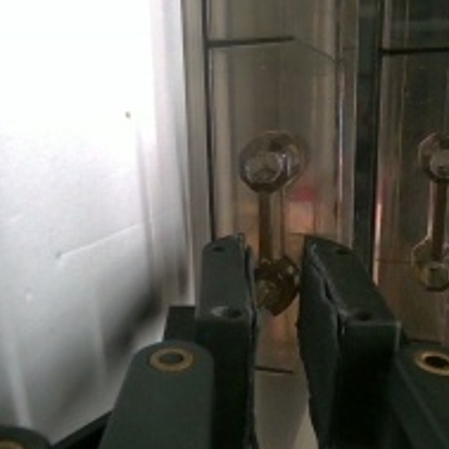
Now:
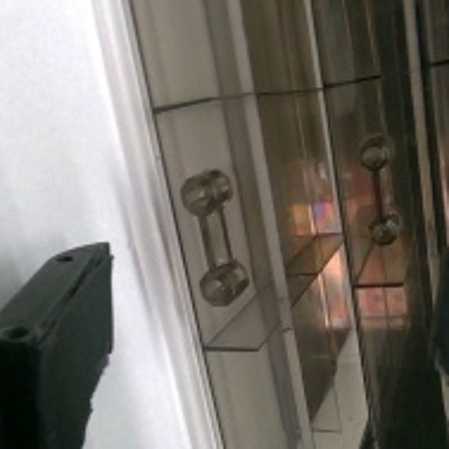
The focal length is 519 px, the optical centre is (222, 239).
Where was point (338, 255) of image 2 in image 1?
hidden
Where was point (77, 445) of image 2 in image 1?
on the gripper
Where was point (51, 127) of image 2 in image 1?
out of view
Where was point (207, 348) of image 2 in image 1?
hidden
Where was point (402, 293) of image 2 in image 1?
hidden
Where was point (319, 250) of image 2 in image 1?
hidden
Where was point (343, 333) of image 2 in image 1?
hidden
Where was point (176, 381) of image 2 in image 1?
out of view
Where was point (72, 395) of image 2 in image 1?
on the gripper
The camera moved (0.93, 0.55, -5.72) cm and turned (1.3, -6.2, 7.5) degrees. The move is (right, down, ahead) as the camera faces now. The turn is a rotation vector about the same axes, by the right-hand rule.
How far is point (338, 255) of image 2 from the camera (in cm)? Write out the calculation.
Same point in image 1: hidden, so can't triangulate
Depth by eye ~ 18.6 cm
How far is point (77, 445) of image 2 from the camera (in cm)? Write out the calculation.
Same point in image 1: it moves with the camera, so can't triangulate
Depth by eye ~ 7.3 cm
